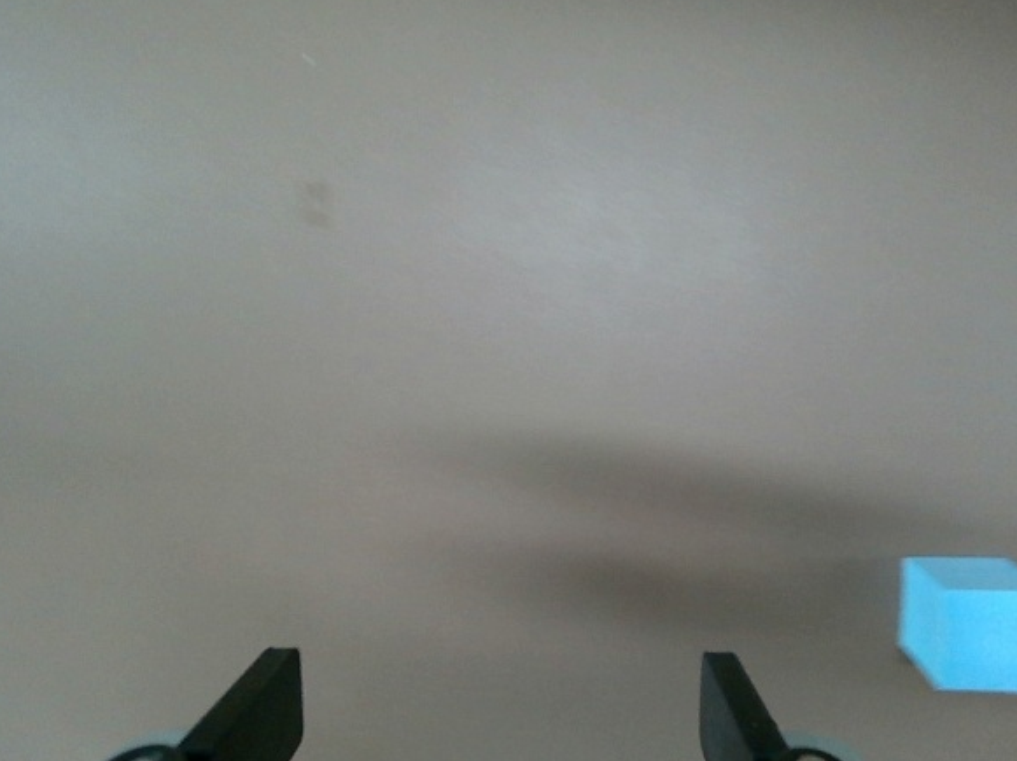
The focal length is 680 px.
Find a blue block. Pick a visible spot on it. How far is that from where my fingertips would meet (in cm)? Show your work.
Where the fingertips would meet: pixel (503, 664), depth ≈ 16.4 cm
Blue block: pixel (979, 627), depth ≈ 38.6 cm
Forward = object depth - fingertip depth = 38.6 - 16.4 = 22.2 cm
Right of the fingertips ≈ 25.9 cm
Down from the fingertips ≈ 6.4 cm
Straight-line distance = √(forward² + right² + down²) = √(22.2² + 25.9² + 6.4²) = 34.7 cm
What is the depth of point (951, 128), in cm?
39.0
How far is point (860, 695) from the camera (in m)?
0.45
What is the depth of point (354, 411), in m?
0.47
